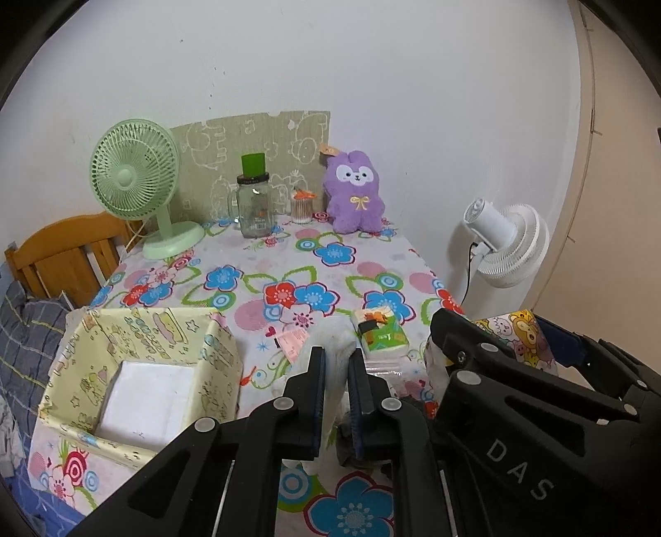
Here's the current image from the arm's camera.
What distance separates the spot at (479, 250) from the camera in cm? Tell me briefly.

Depth: 66.2 cm.

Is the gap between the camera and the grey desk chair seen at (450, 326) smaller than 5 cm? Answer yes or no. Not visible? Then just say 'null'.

null

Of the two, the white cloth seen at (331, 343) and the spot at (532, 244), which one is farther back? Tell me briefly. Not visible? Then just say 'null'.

The spot at (532, 244), by depth.

